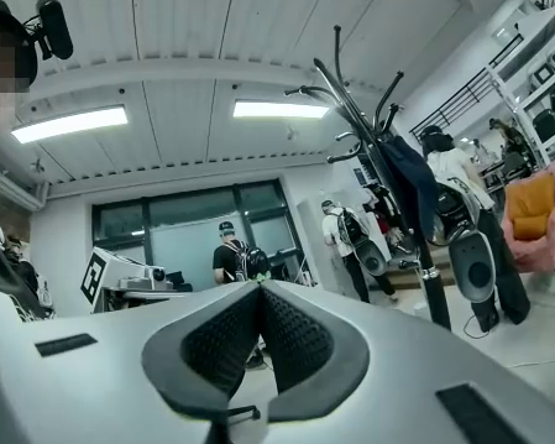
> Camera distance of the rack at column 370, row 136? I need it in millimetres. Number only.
461
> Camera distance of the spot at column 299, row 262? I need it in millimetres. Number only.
3721
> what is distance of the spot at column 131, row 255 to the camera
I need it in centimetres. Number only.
254.3
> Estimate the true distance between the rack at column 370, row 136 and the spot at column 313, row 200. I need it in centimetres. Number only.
280.1
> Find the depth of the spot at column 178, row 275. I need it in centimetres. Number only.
223.7
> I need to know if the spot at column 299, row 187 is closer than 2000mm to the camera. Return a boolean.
False
